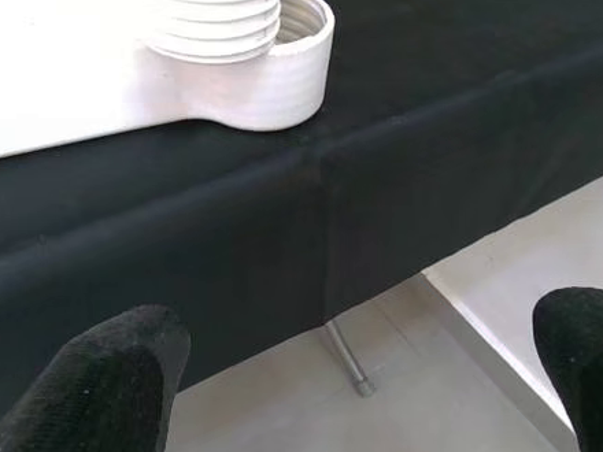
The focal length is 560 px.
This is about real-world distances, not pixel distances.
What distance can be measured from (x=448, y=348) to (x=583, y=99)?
0.69 meters

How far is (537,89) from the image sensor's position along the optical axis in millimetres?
303

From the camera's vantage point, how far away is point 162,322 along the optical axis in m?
0.09

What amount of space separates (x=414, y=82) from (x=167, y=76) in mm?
127

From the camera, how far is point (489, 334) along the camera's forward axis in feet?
2.88

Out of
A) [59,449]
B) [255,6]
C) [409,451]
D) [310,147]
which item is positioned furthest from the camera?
[409,451]

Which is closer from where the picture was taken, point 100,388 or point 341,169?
point 100,388

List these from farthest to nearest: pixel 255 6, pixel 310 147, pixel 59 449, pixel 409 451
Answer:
pixel 409 451 > pixel 310 147 > pixel 255 6 > pixel 59 449

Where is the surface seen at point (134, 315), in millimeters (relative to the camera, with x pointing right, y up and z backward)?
(-26, -14, -88)

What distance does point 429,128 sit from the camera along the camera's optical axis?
278 mm

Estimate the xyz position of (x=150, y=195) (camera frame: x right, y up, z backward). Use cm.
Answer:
(-5.9, 1.2, -22.2)

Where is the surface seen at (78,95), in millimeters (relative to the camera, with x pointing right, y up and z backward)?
(-80, 47, -206)

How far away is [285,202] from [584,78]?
19.7 cm

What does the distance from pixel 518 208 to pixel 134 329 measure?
33.9cm

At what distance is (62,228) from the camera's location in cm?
20.9

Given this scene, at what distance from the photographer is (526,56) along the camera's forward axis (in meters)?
0.30

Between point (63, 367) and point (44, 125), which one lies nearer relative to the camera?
point (63, 367)

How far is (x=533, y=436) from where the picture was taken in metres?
0.85

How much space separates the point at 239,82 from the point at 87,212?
0.246 feet

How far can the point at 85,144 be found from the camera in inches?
8.96

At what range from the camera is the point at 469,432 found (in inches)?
33.78

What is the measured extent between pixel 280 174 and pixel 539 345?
0.16 m

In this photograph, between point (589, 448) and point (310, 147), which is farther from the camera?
point (310, 147)
